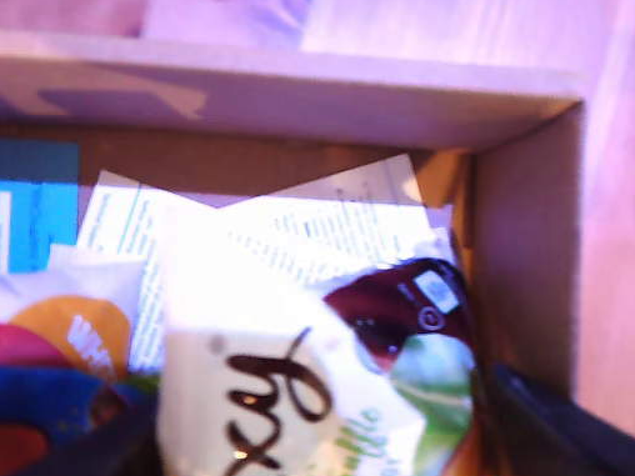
Depth-wise, the cardboard box at <294, 94> or pixel <598, 470>: which comes first? -> pixel <598, 470>
Is pixel <63, 18> nearer to the point the photo was taken from than pixel <433, 69>? -> nope
How much more remote from the camera is pixel <558, 344> than pixel <613, 456>? [cm] -> 4.3 cm
Could you check if pixel <634, 66> is closer to the camera than 10 cm? -> nope
How far apart, point to point, are the cardboard box at <294, 94> and pixel <114, 255>? [cm] -> 7.7 cm
Is pixel <114, 255> less than 40 cm from the camera? -> yep
